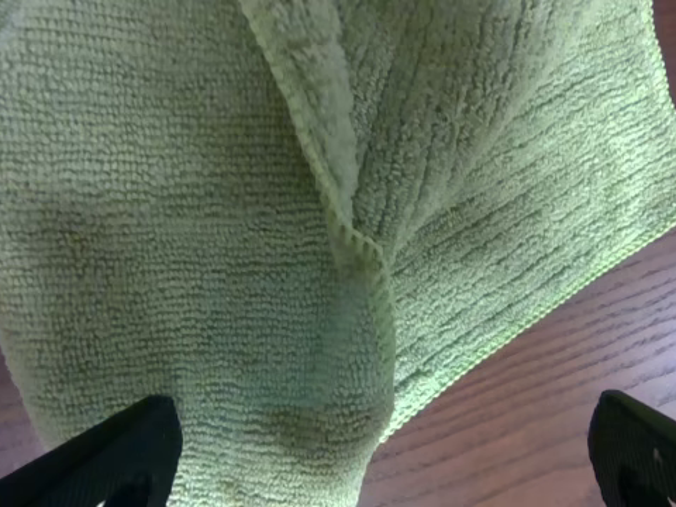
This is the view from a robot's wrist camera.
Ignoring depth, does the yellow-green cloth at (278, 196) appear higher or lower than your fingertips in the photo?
The yellow-green cloth at (278, 196) is higher in the photo.
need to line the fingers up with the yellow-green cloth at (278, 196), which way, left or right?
The answer is left.
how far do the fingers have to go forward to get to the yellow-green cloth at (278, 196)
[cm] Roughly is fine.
About 3 centimeters, forward only.
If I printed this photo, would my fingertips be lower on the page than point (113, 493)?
No.
